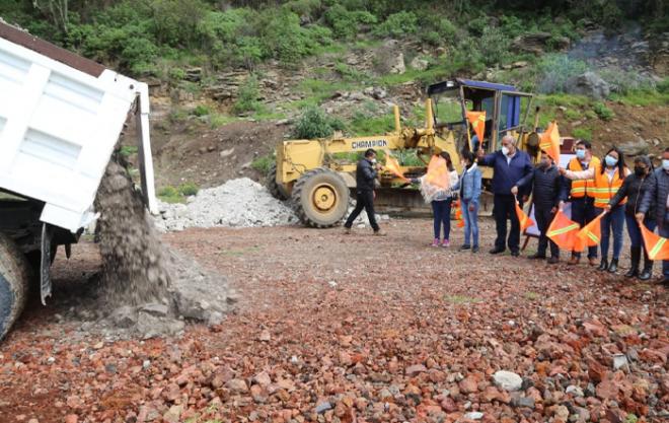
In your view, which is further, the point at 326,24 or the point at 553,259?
the point at 326,24

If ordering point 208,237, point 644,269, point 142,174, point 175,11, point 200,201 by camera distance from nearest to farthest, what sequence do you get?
1. point 142,174
2. point 644,269
3. point 208,237
4. point 200,201
5. point 175,11

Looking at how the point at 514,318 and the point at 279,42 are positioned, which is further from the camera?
the point at 279,42

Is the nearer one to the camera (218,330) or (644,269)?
(218,330)

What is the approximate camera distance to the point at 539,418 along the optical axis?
9.68 ft

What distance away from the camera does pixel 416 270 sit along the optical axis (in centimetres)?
629

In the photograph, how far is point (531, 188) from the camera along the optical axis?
23.4 feet

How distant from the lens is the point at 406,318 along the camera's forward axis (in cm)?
442

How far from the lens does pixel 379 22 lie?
26266mm

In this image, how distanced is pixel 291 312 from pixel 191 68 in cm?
1842

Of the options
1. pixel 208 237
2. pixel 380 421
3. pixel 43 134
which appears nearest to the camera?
pixel 380 421

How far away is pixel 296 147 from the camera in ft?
36.5

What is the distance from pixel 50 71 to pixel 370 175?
5879mm

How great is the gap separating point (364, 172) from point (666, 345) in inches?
229

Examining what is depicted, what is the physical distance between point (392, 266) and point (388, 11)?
2285 centimetres

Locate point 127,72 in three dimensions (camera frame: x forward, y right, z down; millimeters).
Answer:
(21234, -7974, -5342)

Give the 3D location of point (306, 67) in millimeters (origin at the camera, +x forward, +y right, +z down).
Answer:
(22578, -1140, -5888)

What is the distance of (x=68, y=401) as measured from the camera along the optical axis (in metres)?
3.20

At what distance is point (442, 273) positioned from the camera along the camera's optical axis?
19.9ft

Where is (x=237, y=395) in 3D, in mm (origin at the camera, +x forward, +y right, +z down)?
(3229, -566, 1073)

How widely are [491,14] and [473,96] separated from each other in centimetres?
1861

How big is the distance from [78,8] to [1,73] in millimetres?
23445

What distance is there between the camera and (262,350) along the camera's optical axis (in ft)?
12.7
